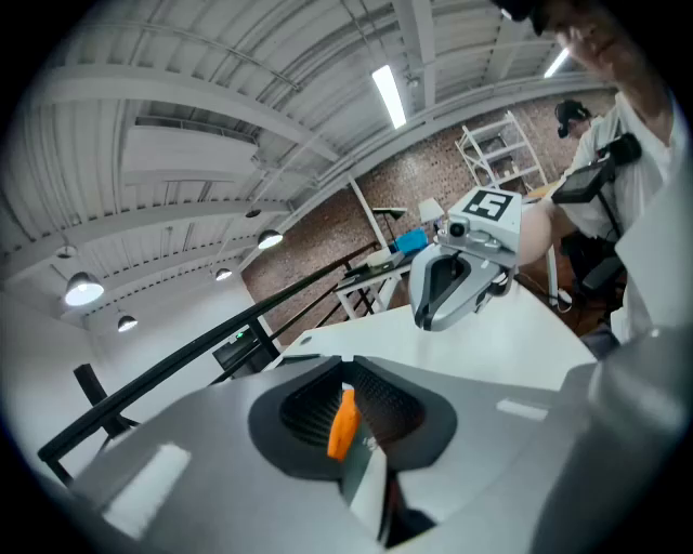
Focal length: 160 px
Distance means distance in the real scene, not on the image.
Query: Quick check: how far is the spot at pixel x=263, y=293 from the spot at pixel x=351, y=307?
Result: 4.83 m
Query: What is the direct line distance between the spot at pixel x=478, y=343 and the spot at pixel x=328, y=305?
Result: 4.20 m
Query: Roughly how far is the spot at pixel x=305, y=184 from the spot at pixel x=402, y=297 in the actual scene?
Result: 2.92 m
